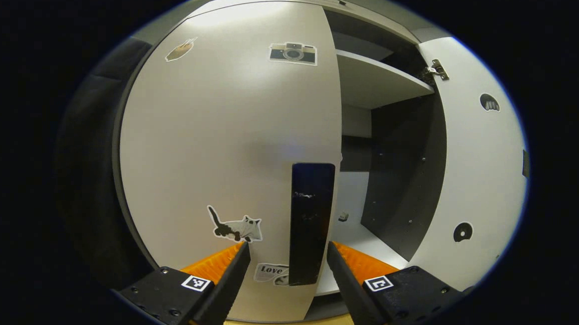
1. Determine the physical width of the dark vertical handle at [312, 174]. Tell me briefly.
Maybe 1.1 inches.
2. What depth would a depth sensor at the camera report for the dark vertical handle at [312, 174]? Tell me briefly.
I'd estimate 4.0 inches.
